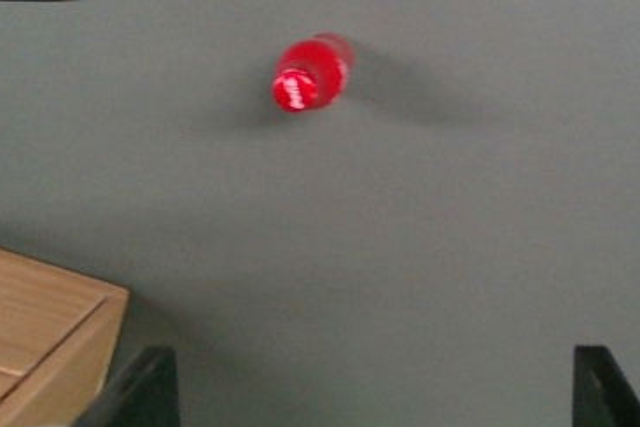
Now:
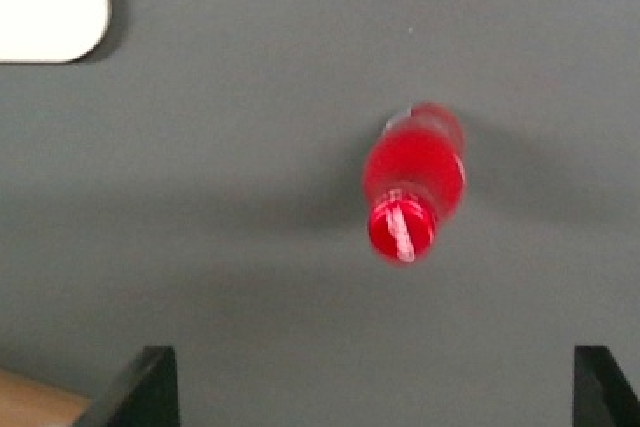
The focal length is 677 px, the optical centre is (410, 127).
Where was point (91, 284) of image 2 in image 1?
[70, 174]
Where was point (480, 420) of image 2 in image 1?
[370, 276]
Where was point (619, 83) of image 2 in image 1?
[467, 21]
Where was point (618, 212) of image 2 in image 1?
[468, 116]
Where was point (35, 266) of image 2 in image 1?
[25, 160]
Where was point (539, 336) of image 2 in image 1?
[412, 210]
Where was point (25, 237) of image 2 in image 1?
[17, 136]
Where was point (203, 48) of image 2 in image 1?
out of view
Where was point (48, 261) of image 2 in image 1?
[35, 156]
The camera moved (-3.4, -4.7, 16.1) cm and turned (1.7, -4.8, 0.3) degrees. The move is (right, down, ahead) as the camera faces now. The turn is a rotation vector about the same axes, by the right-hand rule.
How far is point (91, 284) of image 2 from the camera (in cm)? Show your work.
Same point in image 1: (70, 174)
Lens distortion: small
Without the rotation = (70, 174) rotated by (-1.7, 4.8, -0.3) degrees = (138, 194)
Shift in y = 194 - 284 = -90 px
Pixels from centre = 194 - 127 = 67 px
Depth = (focal length × move down - pixels from centre × move ahead) / shift = (677 × (-4.7) - 67 × 16.1) / (-90) = (-3181.9 - 1078.7) / (-90) = -4260.6 / (-90) = 47.3 cm
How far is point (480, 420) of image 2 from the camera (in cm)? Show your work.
Same point in image 1: (370, 276)
Lens distortion: small
Without the rotation = (370, 276) rotated by (-1.7, 4.8, -0.3) degrees = (428, 297)
Shift in y = 297 - 420 = -123 px
Pixels from centre = 297 - 127 = 170 px
Depth = (focal length × move down - pixels from centre × move ahead) / shift = (677 × (-4.7) - 170 × 16.1) / (-123) = (-3181.9 - 2737) / (-123) = -5918.9 / (-123) = 48.1 cm
